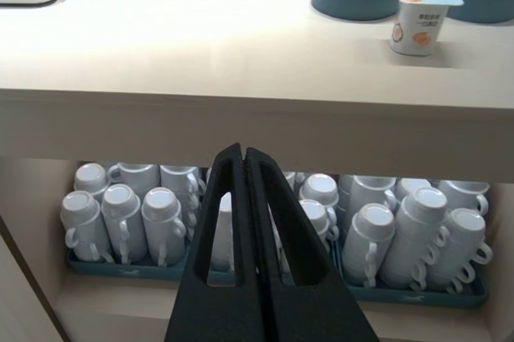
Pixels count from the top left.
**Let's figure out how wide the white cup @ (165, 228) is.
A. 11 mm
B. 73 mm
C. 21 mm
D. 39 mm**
B. 73 mm

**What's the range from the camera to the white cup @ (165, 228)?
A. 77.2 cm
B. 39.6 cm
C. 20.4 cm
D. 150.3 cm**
A. 77.2 cm

